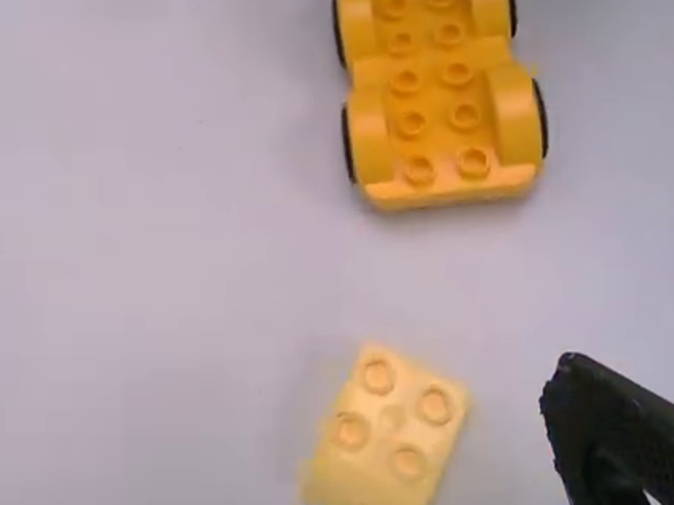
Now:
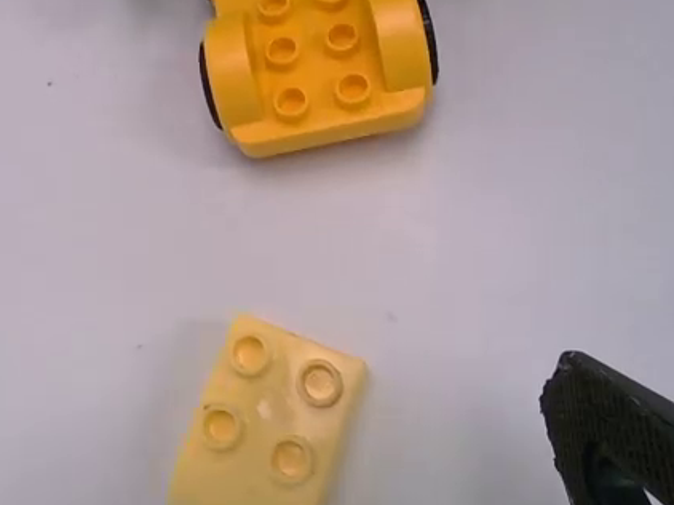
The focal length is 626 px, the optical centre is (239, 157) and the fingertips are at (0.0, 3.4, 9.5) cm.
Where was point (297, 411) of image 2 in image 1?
[416, 425]
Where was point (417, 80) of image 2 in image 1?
[529, 158]
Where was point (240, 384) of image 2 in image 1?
[368, 398]
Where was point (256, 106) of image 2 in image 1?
[389, 168]
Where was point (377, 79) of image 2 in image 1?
[495, 154]
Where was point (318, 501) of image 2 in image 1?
[430, 499]
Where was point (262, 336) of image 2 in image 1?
[388, 361]
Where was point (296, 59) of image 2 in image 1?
[424, 131]
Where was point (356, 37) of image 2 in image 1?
[478, 116]
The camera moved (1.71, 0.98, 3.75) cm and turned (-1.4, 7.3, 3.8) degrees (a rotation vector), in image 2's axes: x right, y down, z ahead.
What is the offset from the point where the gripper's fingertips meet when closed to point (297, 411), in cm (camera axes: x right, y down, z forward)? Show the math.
Same point in image 1: (416, 425)
Lens distortion: small
With the camera's turn undone = (416, 425) rotated by (1.4, -7.3, -3.8) degrees = (347, 391)
Parallax in x = 347 − 297 = 50 px
Pixels from centre = 347 − 239 = 108 px
Depth = (focal length × move right − pixels from centre × move ahead) / parallax = (626 × 1.71 − 108 × 3.75) / 50 = (1070.46 − 405) / 50 = 665.46 / 50 = 13.3 cm
Right of the camera = (x − centre x) × depth / focal length = (297 − 239) × 13.3 / 626 = 1.2 cm
Down from the camera = (y − centre y) × depth / focal length = (411 − 157) × 13.3 / 626 = 5.4 cm
Offset = (right, down, depth) − fingertips = (1.2, 5.4, 13.3) − (0.0, 3.4, 9.5) = (1.2, 2.0, 3.8) cm
Between the fingers? no
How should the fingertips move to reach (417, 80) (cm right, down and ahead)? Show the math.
Same point in image 1: (529, 158)
Lens distortion: small
With the camera's turn undone = (529, 158) rotated by (1.4, -7.3, -3.8) degrees = (436, 127)
Parallax in y = 127 − 80 = 47 px
Pixels from centre = 127 − 157 = -30 px
Depth = (focal length × move down − pixels from centre × move ahead) / parallax = (626 × 0.98 − (-30) × 3.75) / 47 = (613.48 − (-112.5)) / 47 = 725.98 / 47 = 15.4 cm
Right of the camera = (x − centre x) × depth / focal length = (417 − 239) × 15.4 / 626 = 4.4 cm
Down from the camera = (y − centre y) × depth / focal length = (80 − 157) × 15.4 / 626 = -1.9 cm
Offset = (right, down, depth) − fingertips = (4.4, -1.9, 15.4) − (0.0, 3.4, 9.5) = (4.4, -5.3, 5.9) cm
Between the fingers? no
